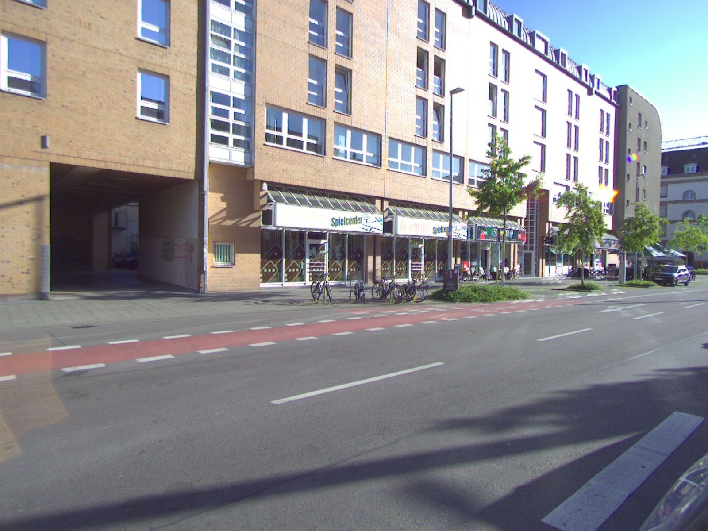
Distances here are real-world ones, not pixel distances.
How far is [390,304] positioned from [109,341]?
394 inches

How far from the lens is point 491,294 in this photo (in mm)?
19174

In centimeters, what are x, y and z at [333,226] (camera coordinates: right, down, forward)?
(-98, -178, 2101)

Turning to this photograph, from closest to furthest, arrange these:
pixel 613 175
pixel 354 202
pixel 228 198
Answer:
pixel 228 198 < pixel 354 202 < pixel 613 175

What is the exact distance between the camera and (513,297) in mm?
20001

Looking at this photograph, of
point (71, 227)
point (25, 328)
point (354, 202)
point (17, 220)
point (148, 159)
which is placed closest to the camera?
point (25, 328)

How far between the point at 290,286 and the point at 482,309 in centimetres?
965

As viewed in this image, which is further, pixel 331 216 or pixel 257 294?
pixel 331 216

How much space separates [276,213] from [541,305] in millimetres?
11127

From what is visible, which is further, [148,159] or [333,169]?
[333,169]

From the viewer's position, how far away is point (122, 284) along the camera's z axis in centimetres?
1816

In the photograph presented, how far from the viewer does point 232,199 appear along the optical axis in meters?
18.7

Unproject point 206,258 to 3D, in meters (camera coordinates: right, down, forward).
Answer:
(-5.92, -0.26, 17.46)

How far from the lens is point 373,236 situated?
24.5m

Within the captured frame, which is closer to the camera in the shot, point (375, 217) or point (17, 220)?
point (17, 220)

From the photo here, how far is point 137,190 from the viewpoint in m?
21.2

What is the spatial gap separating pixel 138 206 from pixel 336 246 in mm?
10911

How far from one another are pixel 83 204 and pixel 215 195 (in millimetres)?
14875

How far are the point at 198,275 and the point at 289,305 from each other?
4962 millimetres

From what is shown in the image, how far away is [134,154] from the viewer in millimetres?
15505

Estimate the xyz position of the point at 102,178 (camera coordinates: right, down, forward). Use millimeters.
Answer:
(-10441, -3464, 17922)

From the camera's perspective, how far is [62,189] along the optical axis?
21.0m

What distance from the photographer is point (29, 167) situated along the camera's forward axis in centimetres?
1343
